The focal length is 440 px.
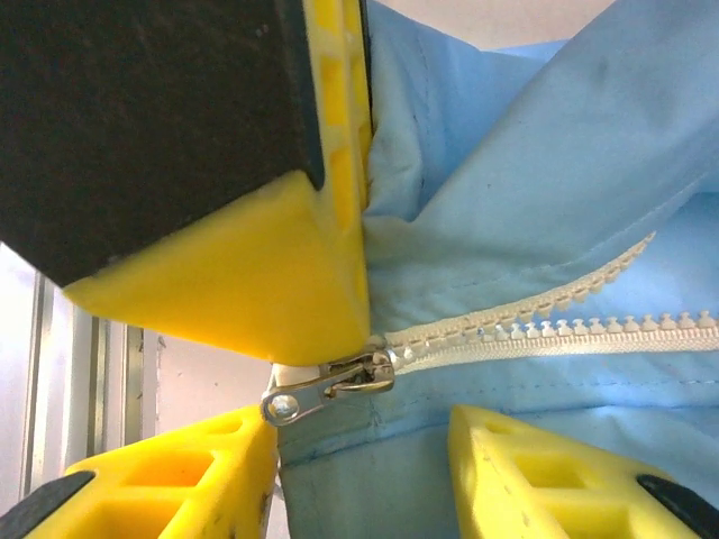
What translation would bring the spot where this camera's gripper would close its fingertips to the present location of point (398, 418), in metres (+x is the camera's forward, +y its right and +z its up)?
(-0.003, 0.007, 0.003)

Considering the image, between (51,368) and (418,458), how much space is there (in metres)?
0.15

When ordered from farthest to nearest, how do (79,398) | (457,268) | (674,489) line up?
(79,398), (457,268), (674,489)

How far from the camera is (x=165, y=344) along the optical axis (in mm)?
158

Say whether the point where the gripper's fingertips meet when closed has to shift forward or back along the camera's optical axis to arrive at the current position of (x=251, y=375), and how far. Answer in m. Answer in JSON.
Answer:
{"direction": "forward", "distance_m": 0.053}

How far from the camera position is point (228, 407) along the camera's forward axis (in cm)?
14.7

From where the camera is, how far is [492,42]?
148 millimetres

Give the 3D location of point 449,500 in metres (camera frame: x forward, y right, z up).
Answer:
(0.092, 0.019, -0.048)

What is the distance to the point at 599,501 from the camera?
0.06 meters

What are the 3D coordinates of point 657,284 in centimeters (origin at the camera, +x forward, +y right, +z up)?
(9.8, 6.7, -0.3)

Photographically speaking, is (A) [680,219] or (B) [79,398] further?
(B) [79,398]

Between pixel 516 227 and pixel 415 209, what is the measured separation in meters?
0.02

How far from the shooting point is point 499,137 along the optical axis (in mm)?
75

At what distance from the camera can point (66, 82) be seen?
40 mm

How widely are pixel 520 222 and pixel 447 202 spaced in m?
0.01

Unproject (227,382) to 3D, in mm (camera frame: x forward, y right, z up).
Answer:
(149, -44, -38)

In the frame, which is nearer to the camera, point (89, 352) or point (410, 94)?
point (410, 94)

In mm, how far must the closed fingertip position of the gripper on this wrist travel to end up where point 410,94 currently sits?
72

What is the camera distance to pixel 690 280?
0.10m

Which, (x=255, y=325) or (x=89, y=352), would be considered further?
(x=89, y=352)

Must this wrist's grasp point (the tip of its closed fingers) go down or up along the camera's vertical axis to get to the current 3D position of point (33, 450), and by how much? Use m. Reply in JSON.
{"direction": "down", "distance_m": 0.033}

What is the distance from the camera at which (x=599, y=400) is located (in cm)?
9.2

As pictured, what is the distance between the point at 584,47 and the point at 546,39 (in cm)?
8.6

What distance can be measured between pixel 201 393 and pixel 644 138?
0.14m

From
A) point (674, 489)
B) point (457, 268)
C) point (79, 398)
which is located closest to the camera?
point (674, 489)

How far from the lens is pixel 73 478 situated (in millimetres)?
63
